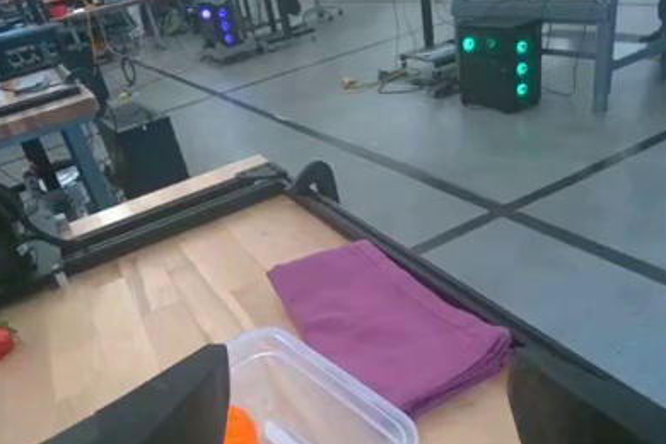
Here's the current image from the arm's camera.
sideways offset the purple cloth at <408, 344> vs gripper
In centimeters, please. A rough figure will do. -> Right 6 centimeters.
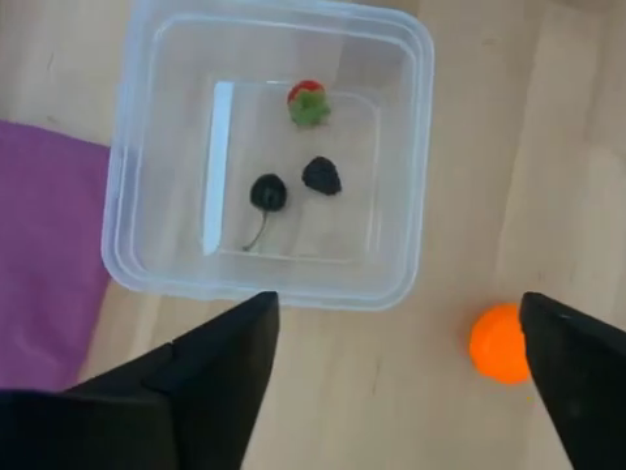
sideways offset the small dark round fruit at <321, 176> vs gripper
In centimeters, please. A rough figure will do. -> Left 4 centimeters.
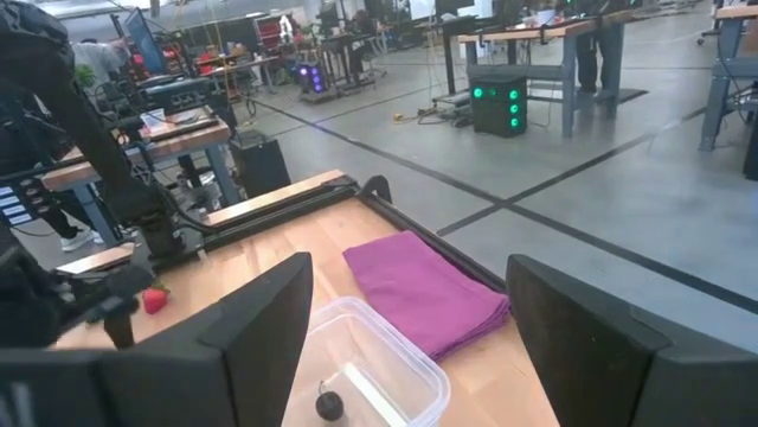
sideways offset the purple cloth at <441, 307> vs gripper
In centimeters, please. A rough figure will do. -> Right 6 centimeters.
